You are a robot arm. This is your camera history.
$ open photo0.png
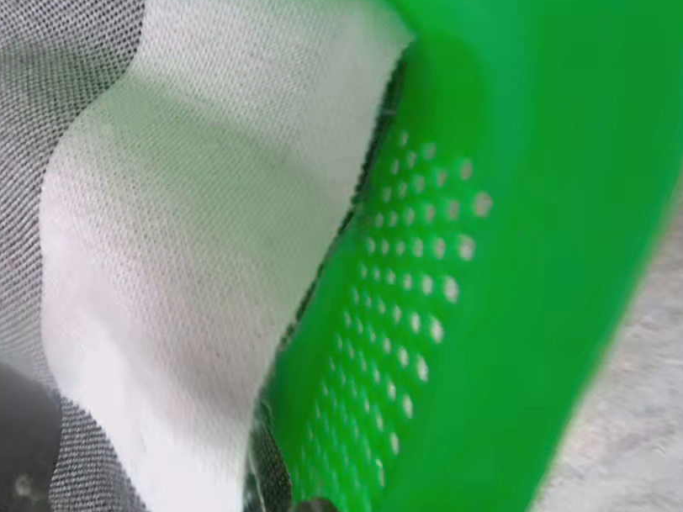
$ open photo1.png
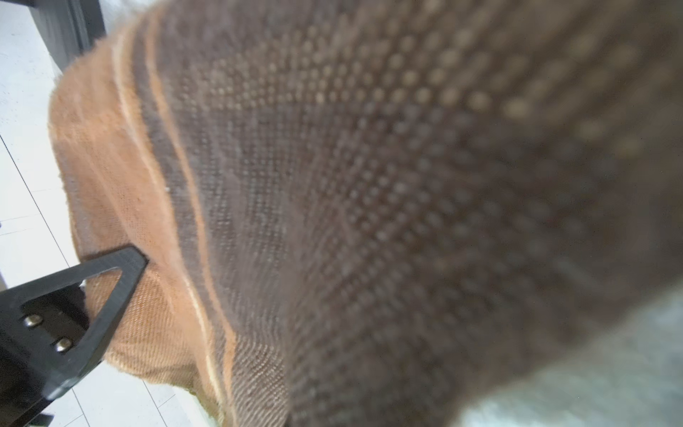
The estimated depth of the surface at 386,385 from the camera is six centimetres.
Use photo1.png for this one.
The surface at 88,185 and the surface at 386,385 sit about eighteen centimetres from each other.
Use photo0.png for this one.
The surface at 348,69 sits fourteen centimetres from the camera.
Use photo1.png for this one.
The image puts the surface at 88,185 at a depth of fourteen centimetres.
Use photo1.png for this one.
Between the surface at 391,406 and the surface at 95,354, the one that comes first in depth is the surface at 391,406.
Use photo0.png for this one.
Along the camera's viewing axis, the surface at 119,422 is fifteen centimetres out.
